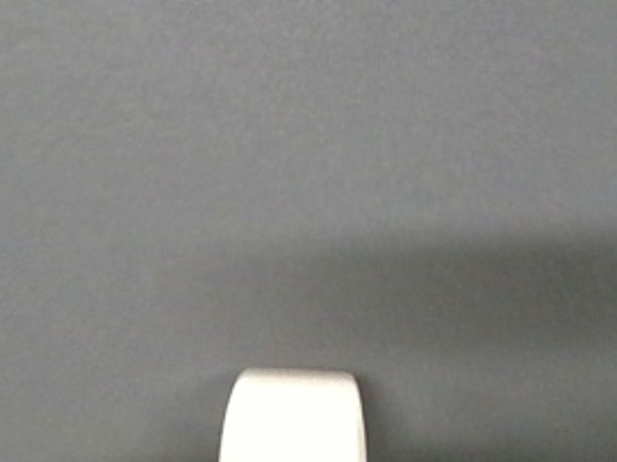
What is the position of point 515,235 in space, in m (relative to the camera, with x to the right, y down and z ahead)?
(0.055, 0.001, 0.232)

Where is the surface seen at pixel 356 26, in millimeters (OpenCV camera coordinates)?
(12, -52, 226)

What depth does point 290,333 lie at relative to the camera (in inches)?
9.44

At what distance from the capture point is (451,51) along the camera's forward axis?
8.87 inches

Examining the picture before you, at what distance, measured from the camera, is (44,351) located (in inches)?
9.63

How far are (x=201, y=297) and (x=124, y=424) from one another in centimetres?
4.3

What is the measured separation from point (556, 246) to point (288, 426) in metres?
0.085

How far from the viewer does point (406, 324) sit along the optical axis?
0.238m

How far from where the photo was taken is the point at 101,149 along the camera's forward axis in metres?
0.235

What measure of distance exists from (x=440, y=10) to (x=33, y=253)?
0.126 m

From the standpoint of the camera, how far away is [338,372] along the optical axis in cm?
24.1

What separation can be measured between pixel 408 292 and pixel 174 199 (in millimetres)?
67

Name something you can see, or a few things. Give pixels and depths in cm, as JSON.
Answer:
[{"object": "bun", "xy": [290, 460], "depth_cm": 21.8}]

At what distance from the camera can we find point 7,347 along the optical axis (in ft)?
0.804

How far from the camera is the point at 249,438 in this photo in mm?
222
